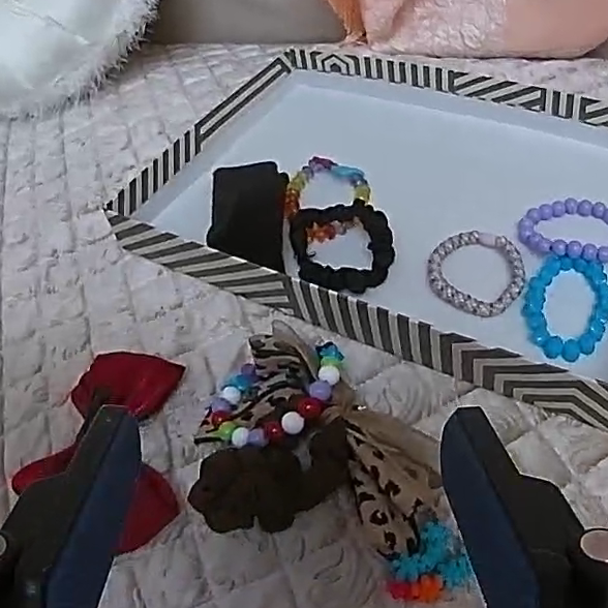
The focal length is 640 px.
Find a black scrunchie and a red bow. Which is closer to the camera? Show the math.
Black scrunchie: at (381, 237), depth ≈ 36.6 cm
Red bow: at (133, 382), depth ≈ 31.4 cm
Depths: 31.4 < 36.6
Closer: red bow
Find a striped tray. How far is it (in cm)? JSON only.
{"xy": [180, 194], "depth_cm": 45.5}
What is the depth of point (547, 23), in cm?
49.0
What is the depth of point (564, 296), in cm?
32.2
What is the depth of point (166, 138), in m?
0.537
